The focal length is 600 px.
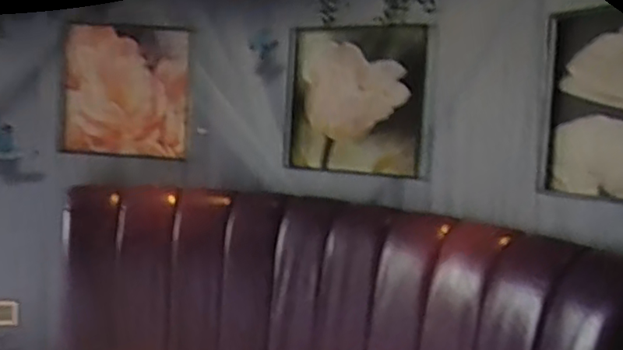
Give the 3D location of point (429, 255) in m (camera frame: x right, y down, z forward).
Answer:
(0.313, 0.214, 1.603)

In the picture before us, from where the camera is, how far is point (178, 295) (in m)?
2.02

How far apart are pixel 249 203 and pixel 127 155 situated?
1.704 ft

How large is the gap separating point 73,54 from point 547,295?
1691 millimetres

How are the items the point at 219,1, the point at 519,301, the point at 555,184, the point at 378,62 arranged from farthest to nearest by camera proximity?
the point at 219,1
the point at 378,62
the point at 555,184
the point at 519,301

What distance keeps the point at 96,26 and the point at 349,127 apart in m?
0.94

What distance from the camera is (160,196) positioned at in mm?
2017

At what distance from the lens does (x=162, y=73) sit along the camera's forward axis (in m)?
2.10

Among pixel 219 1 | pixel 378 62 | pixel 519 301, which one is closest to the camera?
pixel 519 301

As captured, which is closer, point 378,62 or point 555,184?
point 555,184

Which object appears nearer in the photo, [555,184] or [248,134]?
[555,184]

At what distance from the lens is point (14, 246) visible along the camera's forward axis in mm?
2224

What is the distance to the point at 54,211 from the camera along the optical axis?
2.23 metres

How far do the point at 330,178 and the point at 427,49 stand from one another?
1.720 ft

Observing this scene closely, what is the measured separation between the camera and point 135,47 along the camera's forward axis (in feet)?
6.83

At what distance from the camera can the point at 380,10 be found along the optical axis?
173.5cm

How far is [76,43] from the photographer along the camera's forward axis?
2.08 meters

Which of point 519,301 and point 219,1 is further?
point 219,1

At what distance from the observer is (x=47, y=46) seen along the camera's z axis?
2.08m

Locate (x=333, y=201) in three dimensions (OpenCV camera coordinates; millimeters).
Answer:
(72, 85, 1965)

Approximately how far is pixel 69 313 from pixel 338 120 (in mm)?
1120

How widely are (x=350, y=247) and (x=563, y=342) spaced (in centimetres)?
68.3

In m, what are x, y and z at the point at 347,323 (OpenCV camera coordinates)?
(0.109, 0.445, 1.815)
